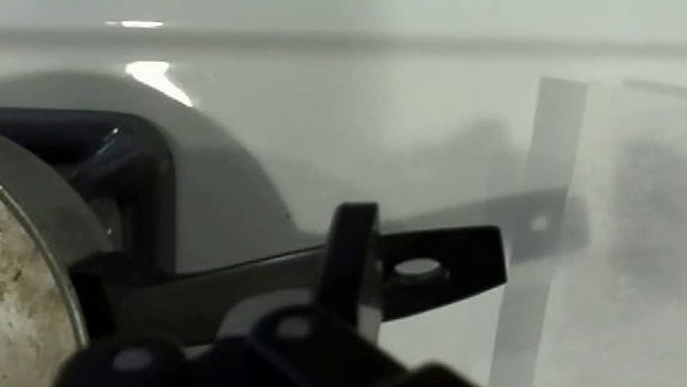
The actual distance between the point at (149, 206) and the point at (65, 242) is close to 0.064 metres.
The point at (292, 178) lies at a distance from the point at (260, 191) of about 0.012 metres.
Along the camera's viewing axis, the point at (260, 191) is 0.323 metres out.
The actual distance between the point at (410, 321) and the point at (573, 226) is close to 0.067 metres.
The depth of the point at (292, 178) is 0.320 metres.
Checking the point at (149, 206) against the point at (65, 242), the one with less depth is the point at (65, 242).
